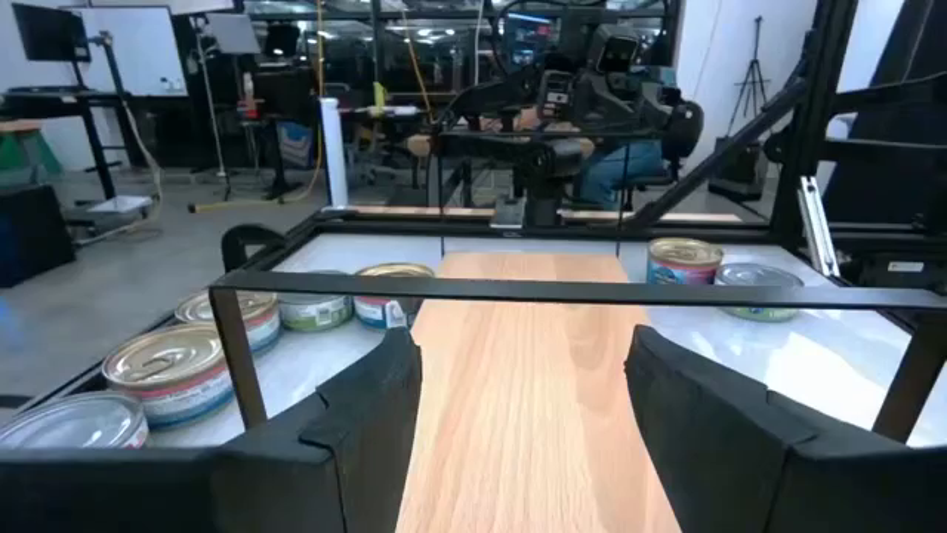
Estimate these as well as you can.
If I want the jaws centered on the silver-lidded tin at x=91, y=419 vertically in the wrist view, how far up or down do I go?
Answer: Shift 12.8 cm down to line up.
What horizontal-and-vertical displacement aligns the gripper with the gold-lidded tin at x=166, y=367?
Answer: About 23.8 cm to the left and 12.8 cm down.
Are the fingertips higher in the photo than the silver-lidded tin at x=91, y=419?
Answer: Yes.
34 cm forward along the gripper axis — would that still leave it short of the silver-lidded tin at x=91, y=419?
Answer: no
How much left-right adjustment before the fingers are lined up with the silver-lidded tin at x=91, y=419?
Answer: 24.7 cm to the left, approximately.
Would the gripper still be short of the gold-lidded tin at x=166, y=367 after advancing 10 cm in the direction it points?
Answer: yes
